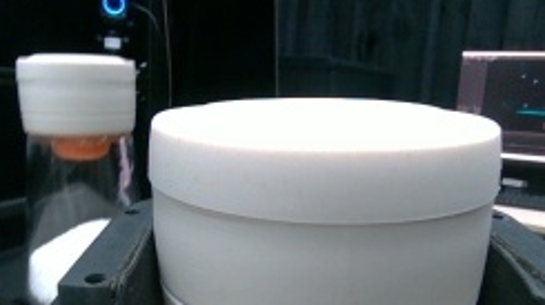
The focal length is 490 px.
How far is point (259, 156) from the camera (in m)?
0.061
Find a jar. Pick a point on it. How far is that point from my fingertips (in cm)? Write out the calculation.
Where the fingertips would meet: at (304, 226), depth ~ 11.2 cm
Jar: at (74, 85), depth ~ 22.0 cm
Ahead = object depth - fingertip depth = 22.0 - 11.2 = 10.8 cm
Right of the fingertips ~ -9.6 cm
Down from the fingertips ~ -5.8 cm
Total distance = sqrt(ahead**2 + right**2 + down**2) = sqrt(10.8**2 + (-9.6)**2 + (-5.8)**2) = 15.6 cm
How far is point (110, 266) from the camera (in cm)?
7.3
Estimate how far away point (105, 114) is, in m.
0.233
